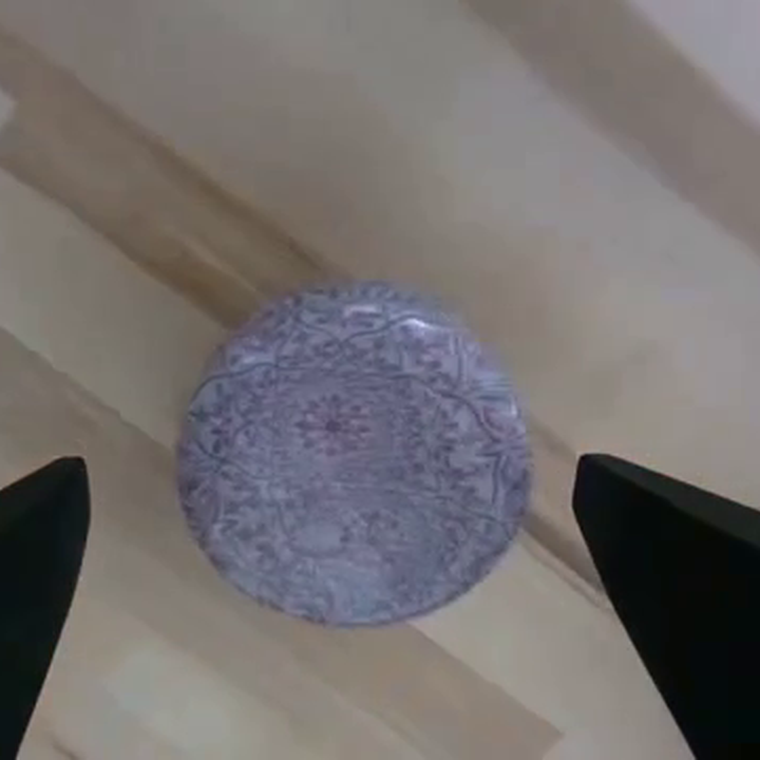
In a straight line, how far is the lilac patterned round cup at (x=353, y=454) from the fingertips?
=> Approximately 0.006 m.
